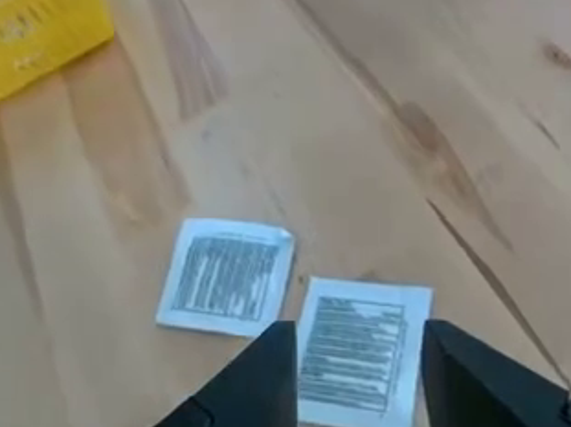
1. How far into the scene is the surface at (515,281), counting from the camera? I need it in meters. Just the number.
0.212
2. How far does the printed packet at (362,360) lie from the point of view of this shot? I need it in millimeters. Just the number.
217
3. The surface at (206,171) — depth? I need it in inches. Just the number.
11.5
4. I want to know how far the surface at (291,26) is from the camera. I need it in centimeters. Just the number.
32.4
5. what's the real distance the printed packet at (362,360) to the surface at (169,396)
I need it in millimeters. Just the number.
79
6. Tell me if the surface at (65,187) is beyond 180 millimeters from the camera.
yes
